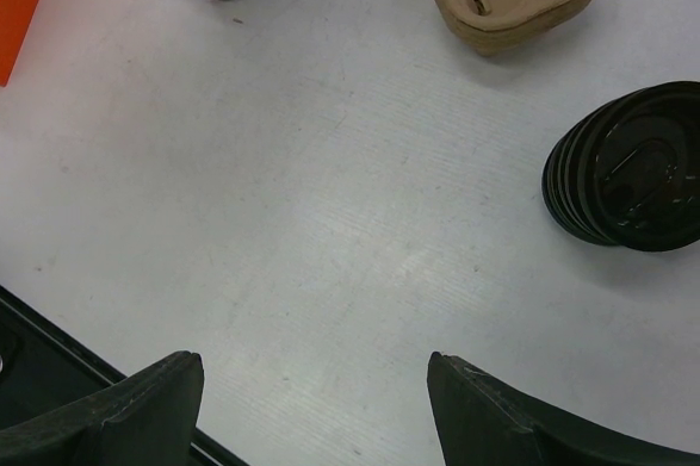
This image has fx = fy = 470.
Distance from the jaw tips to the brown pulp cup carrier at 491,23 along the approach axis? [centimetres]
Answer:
25
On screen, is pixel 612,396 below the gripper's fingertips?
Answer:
yes
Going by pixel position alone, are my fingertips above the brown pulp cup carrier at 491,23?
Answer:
no
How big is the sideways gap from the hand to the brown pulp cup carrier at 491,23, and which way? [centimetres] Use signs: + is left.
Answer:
-12
